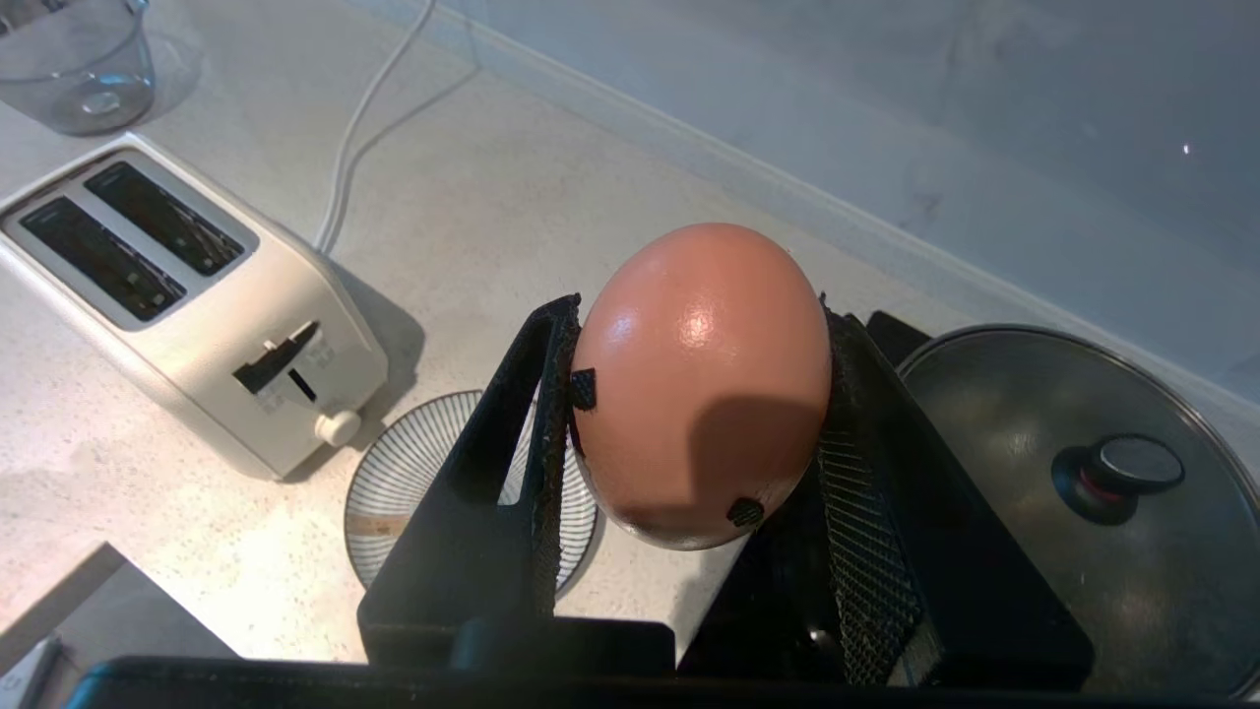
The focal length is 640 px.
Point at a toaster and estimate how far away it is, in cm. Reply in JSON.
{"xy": [188, 296], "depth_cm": 37.9}
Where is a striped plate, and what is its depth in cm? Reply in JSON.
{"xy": [394, 492], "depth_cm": 47.6}
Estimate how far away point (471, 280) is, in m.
0.600
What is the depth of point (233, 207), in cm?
41.6
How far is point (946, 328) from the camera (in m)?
0.607
